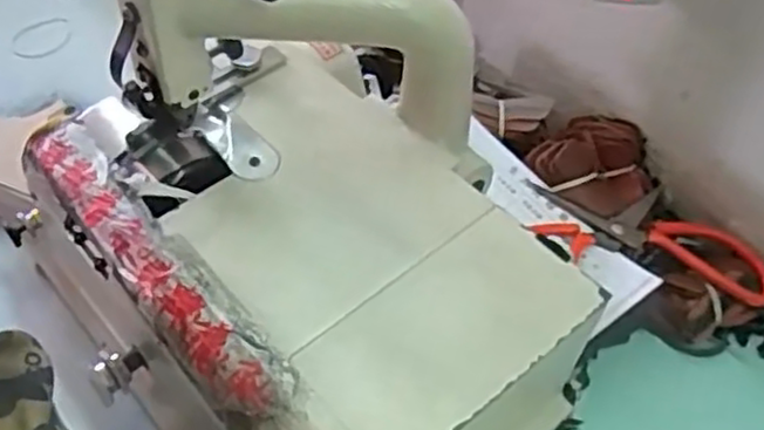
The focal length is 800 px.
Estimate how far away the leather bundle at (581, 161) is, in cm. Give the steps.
Opposite edges: (524, 161), (647, 162)
Real size ~ 9.9 cm
Apparent size = sqrt((647 - 524)**2 + (162 - 161)**2) = 123 px
Distance from the camera = focal length * real size / apparent size = 800 * 9.9 / 123 = 64.4 cm
